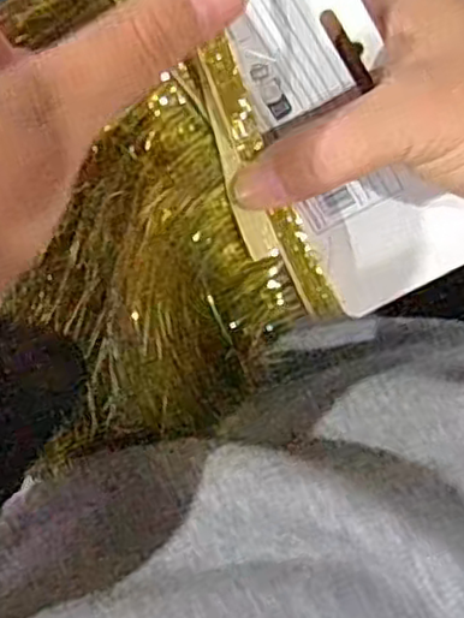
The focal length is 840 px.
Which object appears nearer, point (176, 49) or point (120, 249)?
point (176, 49)

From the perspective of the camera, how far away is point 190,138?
0.248 m

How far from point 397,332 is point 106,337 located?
14.9 centimetres

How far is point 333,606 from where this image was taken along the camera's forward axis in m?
0.207

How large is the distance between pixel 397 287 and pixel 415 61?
82mm

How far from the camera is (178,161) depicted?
25.0 centimetres

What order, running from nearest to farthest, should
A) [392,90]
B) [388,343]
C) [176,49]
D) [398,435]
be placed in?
[176,49], [392,90], [398,435], [388,343]

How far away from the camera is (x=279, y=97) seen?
0.261m

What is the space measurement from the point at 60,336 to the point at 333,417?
9.7 cm

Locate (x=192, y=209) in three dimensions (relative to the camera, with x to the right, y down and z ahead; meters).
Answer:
(-0.012, -0.031, 0.258)

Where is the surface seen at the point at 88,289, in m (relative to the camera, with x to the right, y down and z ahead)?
(-0.045, -0.006, 0.258)

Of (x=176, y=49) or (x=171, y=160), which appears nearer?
(x=176, y=49)

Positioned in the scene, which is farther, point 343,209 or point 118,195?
point 343,209

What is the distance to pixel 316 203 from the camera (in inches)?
11.10

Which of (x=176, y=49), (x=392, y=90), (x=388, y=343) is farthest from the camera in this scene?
(x=388, y=343)

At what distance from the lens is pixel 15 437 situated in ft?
0.848

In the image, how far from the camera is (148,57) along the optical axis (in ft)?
0.644

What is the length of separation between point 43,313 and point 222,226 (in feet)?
0.203

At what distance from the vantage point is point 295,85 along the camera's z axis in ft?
0.852

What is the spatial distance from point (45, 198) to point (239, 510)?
0.108 m

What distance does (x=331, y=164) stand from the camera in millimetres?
242

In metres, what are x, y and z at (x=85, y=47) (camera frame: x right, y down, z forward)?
(-0.034, -0.061, 0.188)

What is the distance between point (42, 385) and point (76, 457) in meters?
0.029
